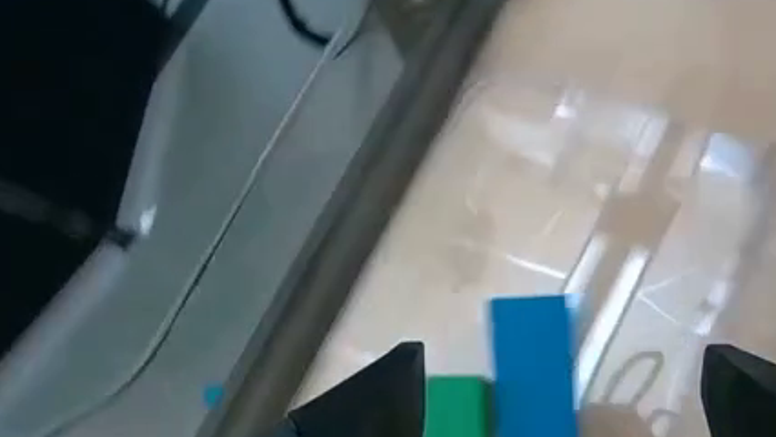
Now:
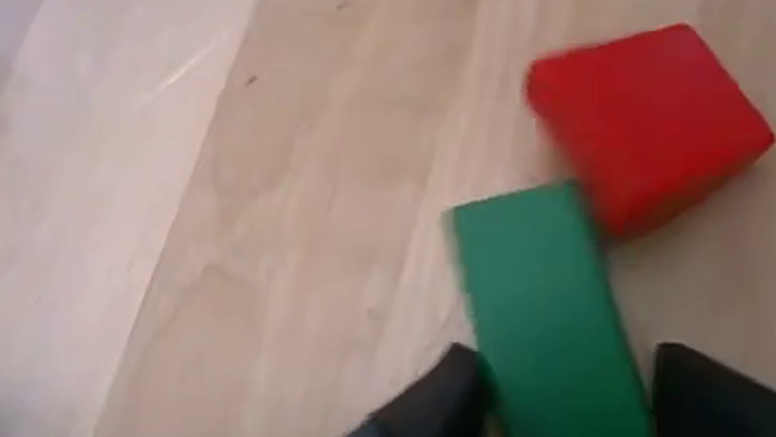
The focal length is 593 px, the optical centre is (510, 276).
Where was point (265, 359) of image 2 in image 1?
out of view
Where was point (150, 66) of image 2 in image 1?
out of view
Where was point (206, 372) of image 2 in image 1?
out of view
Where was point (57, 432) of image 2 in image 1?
out of view
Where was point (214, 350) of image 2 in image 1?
out of view
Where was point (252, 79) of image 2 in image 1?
out of view
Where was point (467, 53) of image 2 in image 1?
out of view
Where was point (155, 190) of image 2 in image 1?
out of view
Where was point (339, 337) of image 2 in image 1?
out of view
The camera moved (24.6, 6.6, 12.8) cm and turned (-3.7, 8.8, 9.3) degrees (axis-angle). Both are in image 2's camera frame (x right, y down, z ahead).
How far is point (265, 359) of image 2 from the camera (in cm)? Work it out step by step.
In image 1: out of view, so can't triangulate
Depth ≈ 9.6 cm
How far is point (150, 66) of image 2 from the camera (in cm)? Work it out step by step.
In image 1: out of view, so can't triangulate
Depth ≈ 10.6 cm
